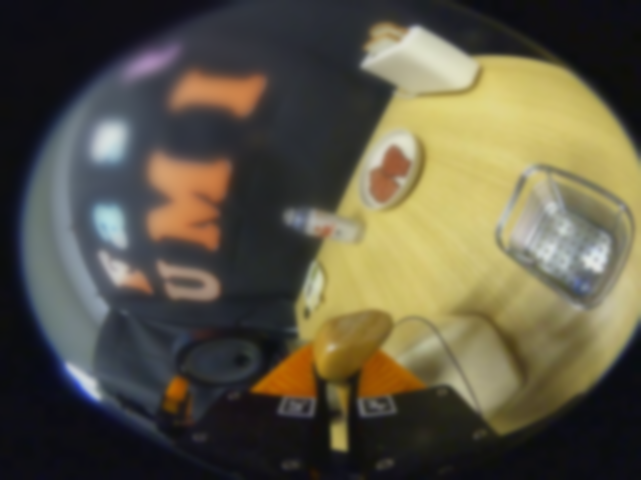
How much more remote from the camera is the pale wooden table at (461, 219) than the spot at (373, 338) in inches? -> about 6.9 in
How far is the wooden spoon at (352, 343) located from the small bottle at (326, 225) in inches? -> about 15.5 in
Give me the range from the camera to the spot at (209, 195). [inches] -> about 24.9 in
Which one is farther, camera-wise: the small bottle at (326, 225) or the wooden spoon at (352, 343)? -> the small bottle
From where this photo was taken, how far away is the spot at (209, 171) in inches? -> about 23.1 in
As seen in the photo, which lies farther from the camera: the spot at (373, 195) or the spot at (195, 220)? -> the spot at (195, 220)
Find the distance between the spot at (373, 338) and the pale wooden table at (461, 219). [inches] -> about 10.3 in
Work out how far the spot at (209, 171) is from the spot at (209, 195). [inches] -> about 3.6 in
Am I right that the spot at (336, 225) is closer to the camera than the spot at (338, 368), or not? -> no
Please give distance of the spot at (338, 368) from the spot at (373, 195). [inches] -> about 18.3 in
